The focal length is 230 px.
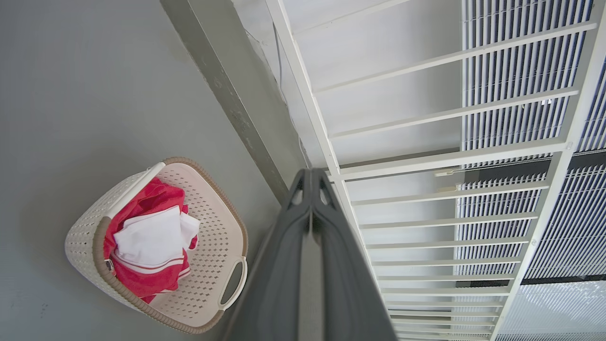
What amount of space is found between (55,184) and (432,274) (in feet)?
5.541

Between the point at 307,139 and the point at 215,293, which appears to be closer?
the point at 215,293

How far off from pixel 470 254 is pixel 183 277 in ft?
4.502

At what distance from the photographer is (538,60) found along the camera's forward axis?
0.635 metres

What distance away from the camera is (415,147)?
3.562ft

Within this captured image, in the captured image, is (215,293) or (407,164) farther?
(407,164)

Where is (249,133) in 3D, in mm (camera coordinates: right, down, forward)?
(-172, -97, 774)

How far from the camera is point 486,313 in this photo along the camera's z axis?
1.287 meters

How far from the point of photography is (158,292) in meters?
0.404

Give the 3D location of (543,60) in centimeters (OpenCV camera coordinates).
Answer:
(72.1, -30.1, 63.3)

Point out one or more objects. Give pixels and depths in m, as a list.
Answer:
- basket (212, 227): 0.529 m

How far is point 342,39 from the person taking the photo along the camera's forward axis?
0.888 metres

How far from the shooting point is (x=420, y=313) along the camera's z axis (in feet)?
4.903

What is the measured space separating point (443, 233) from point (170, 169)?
1.300m

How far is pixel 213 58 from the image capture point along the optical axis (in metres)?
0.635

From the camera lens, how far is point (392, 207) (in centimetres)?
118.9

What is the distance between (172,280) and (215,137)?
39.0 cm

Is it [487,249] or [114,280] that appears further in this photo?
[487,249]
